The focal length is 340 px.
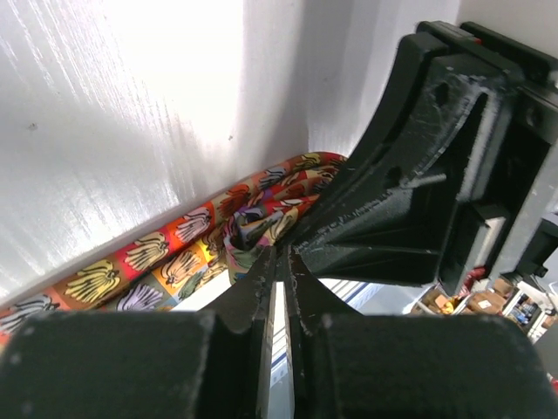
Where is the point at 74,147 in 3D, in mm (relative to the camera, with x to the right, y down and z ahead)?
(-60, -17, 98)

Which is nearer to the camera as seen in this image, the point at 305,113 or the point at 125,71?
the point at 125,71

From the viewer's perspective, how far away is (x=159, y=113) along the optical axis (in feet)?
0.36

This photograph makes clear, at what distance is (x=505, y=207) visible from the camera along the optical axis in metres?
0.13

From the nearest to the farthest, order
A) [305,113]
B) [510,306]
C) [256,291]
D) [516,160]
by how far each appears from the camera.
1. [256,291]
2. [516,160]
3. [305,113]
4. [510,306]

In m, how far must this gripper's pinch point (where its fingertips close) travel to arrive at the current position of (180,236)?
0.04

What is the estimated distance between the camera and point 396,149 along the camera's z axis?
0.403 ft

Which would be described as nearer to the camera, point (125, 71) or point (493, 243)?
point (125, 71)

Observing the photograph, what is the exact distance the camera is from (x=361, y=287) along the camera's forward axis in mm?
427

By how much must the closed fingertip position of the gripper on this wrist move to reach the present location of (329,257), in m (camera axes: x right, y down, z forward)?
(0.023, 0.005, 0.002)

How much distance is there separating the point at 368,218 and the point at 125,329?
11.6cm

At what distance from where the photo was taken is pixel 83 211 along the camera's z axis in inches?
4.33

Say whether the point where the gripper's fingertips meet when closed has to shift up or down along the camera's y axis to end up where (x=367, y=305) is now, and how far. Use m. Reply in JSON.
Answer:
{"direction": "down", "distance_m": 0.132}

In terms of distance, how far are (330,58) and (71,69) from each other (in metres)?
0.11

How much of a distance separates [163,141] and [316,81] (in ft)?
0.25

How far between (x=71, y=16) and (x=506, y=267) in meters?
0.17

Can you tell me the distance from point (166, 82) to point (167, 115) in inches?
0.43

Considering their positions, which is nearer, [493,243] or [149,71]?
[149,71]

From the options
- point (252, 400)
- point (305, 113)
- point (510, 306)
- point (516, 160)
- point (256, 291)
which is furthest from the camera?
point (510, 306)

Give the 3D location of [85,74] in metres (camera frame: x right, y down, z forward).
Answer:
(-0.052, -0.035, 0.090)

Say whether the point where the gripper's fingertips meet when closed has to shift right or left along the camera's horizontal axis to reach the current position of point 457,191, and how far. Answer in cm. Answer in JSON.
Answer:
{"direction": "right", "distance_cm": 6.5}

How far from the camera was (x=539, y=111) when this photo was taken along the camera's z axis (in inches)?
3.98

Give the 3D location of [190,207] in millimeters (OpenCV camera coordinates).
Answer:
(-38, 0, 143)

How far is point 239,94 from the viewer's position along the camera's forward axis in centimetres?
13.0

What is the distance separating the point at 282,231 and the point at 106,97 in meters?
0.09

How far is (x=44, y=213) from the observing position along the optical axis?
0.10 meters

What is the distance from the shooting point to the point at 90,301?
0.409 feet
